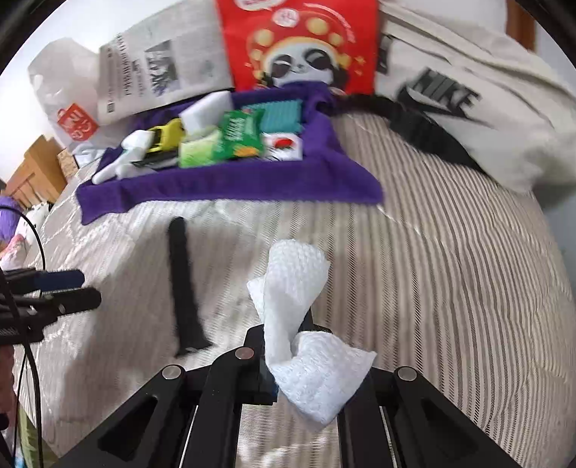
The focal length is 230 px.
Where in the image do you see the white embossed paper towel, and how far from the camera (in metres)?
[300, 320], 0.091 metres

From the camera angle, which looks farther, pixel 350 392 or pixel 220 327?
pixel 220 327

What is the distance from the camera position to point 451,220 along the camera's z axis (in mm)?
178

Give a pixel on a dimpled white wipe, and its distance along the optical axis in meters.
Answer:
(296,293), 0.099 meters

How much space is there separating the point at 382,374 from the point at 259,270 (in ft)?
0.397

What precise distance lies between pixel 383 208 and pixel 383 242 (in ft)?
0.125

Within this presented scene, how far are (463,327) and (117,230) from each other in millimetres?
356

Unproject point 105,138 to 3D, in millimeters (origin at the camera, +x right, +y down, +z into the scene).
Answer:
(-381, -208, 348)

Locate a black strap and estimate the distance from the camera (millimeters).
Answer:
(182,282), 175 millimeters

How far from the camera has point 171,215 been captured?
0.729 ft

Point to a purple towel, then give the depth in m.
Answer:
(228, 183), 0.209 m

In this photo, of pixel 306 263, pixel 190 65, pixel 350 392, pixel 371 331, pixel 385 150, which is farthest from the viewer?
pixel 190 65

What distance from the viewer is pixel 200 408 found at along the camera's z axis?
0.049 meters

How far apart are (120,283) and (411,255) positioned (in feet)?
0.863

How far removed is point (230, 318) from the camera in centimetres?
15.4

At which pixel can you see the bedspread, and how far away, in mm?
(455,255), 159 mm

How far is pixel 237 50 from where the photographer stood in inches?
10.87

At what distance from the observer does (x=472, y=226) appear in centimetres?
17.2

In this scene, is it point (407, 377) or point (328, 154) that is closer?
point (407, 377)

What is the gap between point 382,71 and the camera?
260mm

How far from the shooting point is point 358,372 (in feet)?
0.206

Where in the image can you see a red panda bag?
(300, 39)

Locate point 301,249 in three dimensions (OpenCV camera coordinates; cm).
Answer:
(0.7, 0.8, 11.6)
